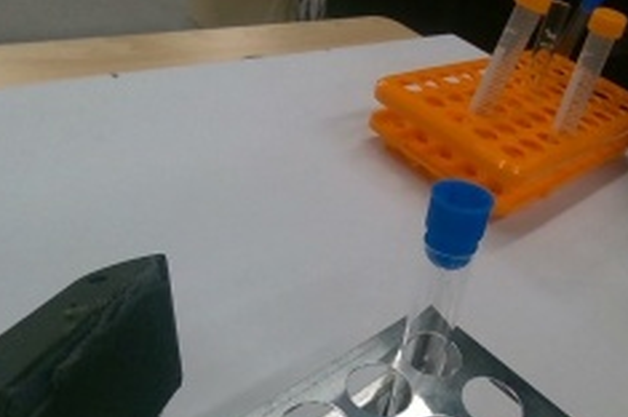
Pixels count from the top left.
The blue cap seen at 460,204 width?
Roughly 14mm.
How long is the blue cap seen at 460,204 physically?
Roughly 23mm.
